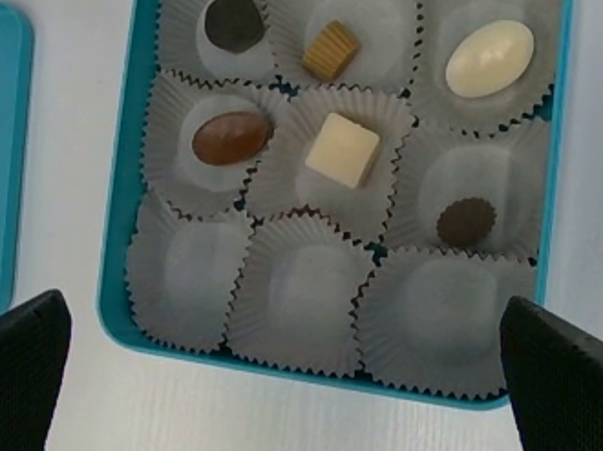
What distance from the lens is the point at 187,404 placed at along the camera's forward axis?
0.36 m

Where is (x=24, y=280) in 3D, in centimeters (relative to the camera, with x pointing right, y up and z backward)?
(-15.2, -3.0, -39.0)

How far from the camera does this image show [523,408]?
0.14 metres

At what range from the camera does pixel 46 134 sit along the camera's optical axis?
1.286ft

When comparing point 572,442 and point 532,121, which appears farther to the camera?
point 532,121

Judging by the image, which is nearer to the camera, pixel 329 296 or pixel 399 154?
pixel 399 154

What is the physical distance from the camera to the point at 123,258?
32.8 centimetres

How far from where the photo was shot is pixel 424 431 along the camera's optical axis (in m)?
0.32

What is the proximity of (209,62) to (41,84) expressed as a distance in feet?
0.35

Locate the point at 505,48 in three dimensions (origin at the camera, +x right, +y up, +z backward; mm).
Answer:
(86, 75, -301)

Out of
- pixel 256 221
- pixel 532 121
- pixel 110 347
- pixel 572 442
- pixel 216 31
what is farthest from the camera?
pixel 110 347

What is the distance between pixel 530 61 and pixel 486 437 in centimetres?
16.5

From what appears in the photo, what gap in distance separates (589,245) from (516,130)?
6.0cm

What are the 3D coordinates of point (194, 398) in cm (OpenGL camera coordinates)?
(-5.3, -8.7, -35.6)

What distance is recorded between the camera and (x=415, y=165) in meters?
0.31

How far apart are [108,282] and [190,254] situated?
4.3 cm

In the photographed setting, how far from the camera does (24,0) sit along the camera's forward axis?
1.320 ft

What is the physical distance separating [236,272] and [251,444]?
87 millimetres

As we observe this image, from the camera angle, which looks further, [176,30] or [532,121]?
[176,30]

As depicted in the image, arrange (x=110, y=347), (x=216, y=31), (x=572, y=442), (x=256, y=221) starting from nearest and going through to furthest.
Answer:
(x=572, y=442)
(x=256, y=221)
(x=216, y=31)
(x=110, y=347)

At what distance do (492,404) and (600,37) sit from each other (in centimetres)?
16.5

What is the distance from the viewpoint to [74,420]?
37.6 centimetres

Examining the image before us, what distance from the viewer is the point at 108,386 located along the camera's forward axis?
1.217 feet
